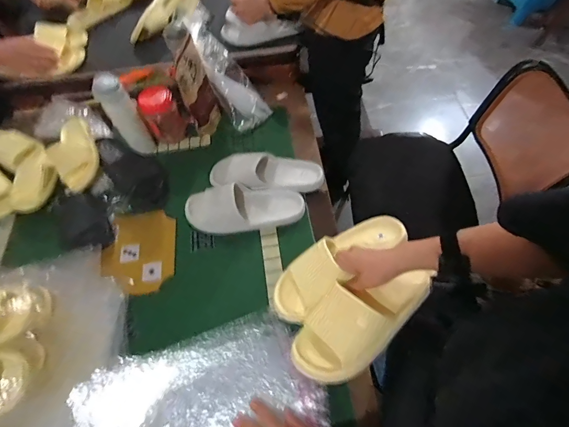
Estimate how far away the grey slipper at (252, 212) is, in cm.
73.8
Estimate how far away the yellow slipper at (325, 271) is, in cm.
55.6
